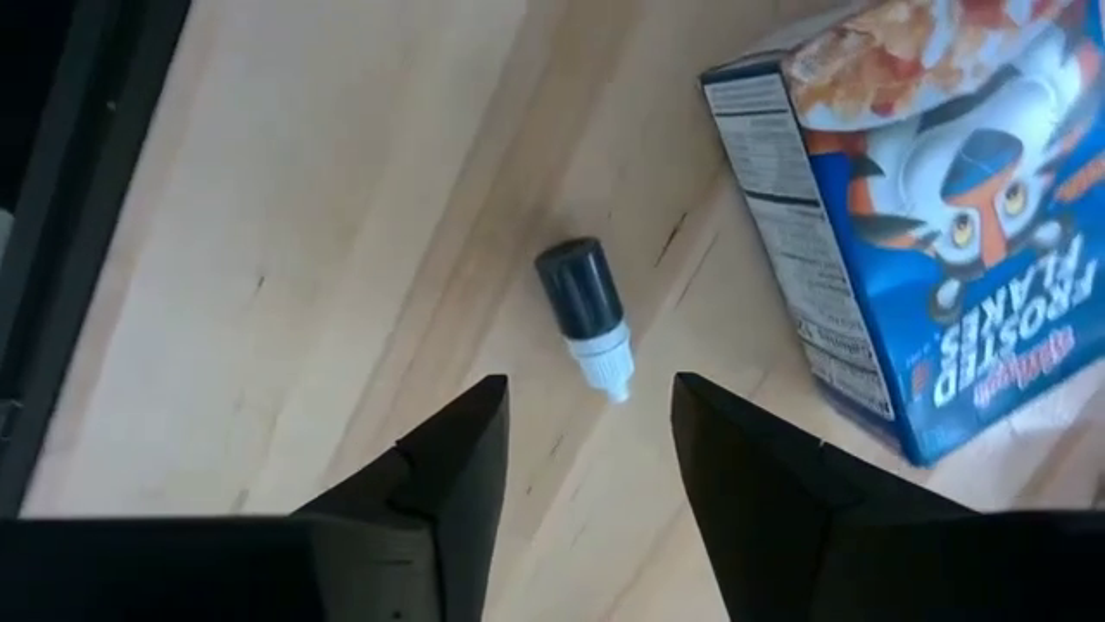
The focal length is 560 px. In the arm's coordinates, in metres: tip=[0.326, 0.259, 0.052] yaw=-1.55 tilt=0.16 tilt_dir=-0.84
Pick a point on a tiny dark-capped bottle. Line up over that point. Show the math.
Tiny dark-capped bottle: pixel (586, 311)
Going straight down, the gripper lands at: (568, 336)
Error right in the image ≈ 0.004 m
Error up in the image ≈ 0.007 m
Image right, in the arm's axes = (cos(yaw), sin(yaw)) = (cos(-1.55), sin(-1.55)) = (0.021, -1.000)
Image up, in the arm's axes = (-sin(yaw), cos(yaw)) = (1.000, 0.021)
Move = error right × image right + error up × image up = 0.004 × (0.021, -1.000) + 0.007 × (1.000, 0.021) = (0.007, -0.004) m
Goal = tip + move = (0.326, 0.259) + (0.007, -0.004) = (0.333, 0.255) m
Length of the move = √(0.007² + (-0.004)²) = 0.008 m
Lined up already (within 0.02 m)? 0.008 < 0.02, so yes
